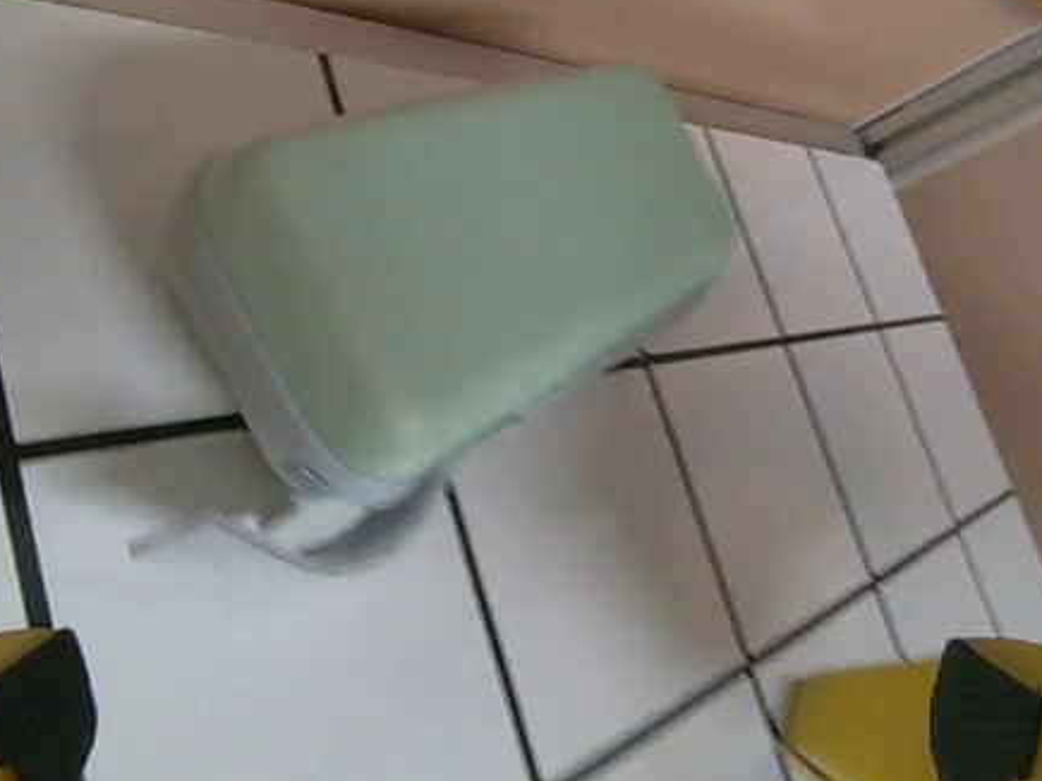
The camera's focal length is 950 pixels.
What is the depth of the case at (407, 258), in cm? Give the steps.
Actual size ≈ 7.7 cm
Opposite edges: (379, 113), (449, 475)
Size in the image = √((449 − 379)² + (475 − 113)²) = 369 px
Depth = focal length × actual size ÷ size in the image = 950 × 7.7 ÷ 369 = 19.8 cm
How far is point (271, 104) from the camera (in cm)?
23.9
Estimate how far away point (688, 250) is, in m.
0.27
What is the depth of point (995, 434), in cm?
58.2
